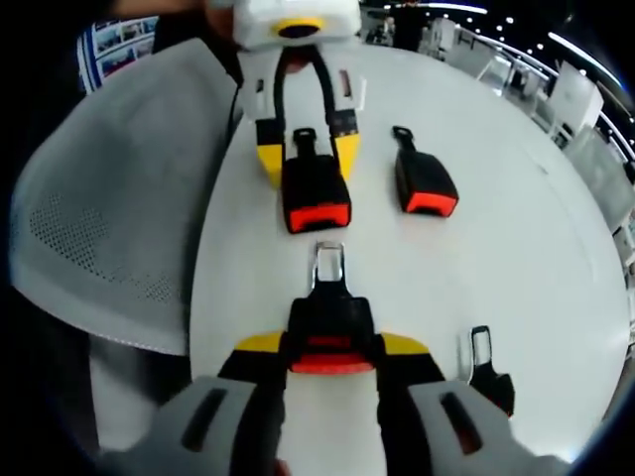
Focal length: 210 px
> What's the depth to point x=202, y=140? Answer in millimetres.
232 millimetres
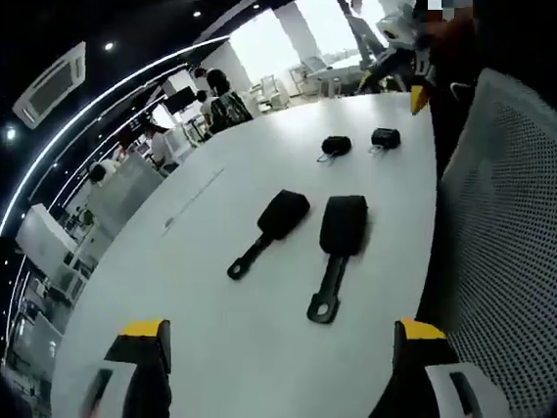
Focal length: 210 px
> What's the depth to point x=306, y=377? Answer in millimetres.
139 millimetres
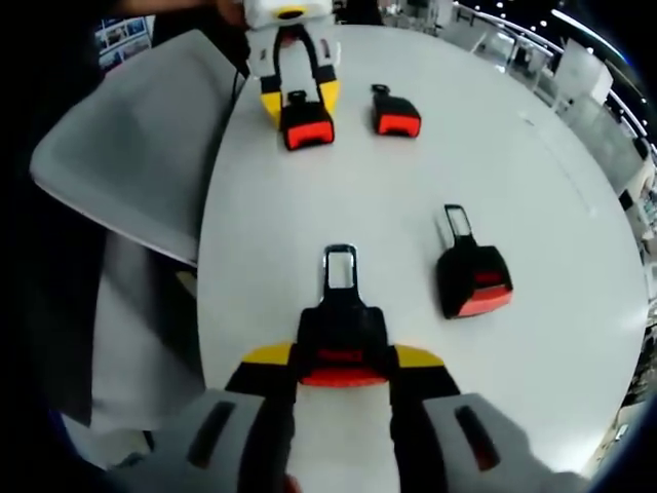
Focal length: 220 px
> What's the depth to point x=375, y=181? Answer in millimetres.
184 millimetres
